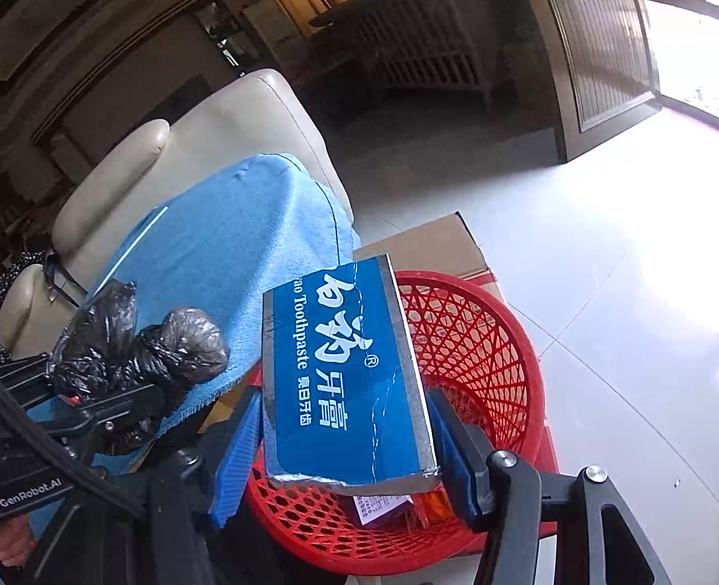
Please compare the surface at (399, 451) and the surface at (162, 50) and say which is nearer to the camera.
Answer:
The nearer one is the surface at (399, 451).
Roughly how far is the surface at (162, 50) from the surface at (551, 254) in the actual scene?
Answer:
~510.0 centimetres
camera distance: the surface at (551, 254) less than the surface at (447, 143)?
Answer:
Yep.
